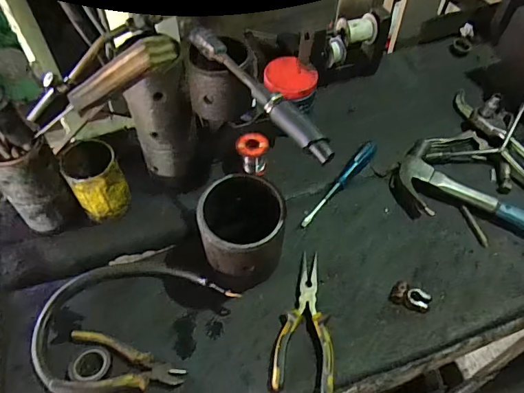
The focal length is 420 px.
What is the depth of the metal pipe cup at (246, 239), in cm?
58.4
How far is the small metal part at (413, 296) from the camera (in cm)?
58.7
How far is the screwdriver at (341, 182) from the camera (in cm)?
68.5
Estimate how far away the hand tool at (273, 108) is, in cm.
49.5
